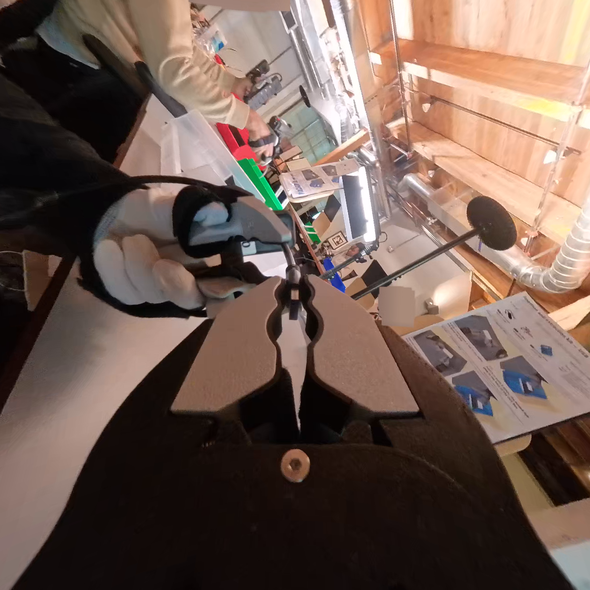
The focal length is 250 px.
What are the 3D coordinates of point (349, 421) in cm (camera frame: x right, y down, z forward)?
(1.5, 3.4, 6.6)

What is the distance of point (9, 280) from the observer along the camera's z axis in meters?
0.187

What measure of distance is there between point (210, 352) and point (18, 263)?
0.751 ft

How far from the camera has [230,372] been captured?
7.4 centimetres

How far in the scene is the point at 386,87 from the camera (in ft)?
14.514

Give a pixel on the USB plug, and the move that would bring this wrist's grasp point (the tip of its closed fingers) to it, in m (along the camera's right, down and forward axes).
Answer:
(293, 295), offset (0.000, 0.008, -0.017)

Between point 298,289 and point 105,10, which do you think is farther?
point 105,10

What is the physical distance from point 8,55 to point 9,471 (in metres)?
1.091

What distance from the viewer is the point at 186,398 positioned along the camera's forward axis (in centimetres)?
6.7

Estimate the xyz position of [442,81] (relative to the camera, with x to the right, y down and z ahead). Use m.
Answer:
(1.829, -2.652, 3.072)

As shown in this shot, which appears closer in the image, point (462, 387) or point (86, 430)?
point (86, 430)

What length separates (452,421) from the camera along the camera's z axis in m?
0.062

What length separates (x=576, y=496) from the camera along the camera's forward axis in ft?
15.279

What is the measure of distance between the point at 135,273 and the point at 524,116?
13.735ft

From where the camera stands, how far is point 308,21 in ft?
15.679

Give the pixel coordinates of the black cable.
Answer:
[289, 252]

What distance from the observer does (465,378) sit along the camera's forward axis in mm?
582

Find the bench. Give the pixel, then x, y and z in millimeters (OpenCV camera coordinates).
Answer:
(64,367), at (-161, 50, 173)

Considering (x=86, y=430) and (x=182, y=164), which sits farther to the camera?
(x=182, y=164)

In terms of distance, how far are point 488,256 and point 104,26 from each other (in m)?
4.082
